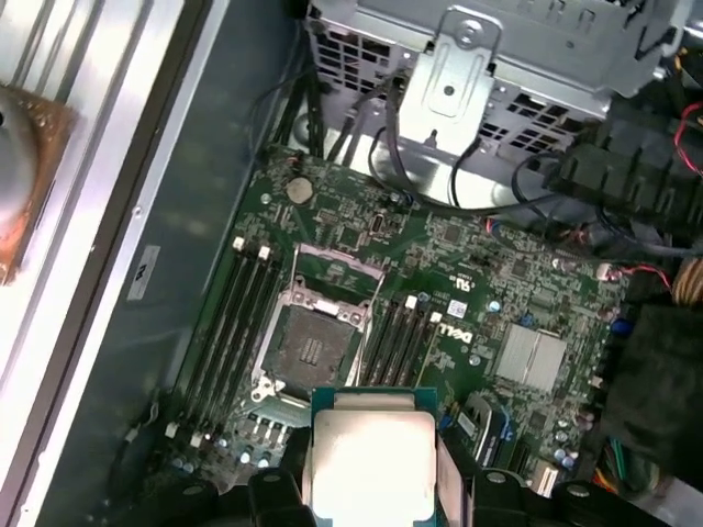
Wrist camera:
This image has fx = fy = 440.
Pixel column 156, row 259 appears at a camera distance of 23.8 centimeters.
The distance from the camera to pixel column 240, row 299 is 33.6 centimeters.
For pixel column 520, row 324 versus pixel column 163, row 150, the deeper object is pixel column 520, row 324.
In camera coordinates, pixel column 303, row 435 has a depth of 14.6 centimeters.
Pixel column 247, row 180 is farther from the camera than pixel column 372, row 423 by 18.9 centimeters.
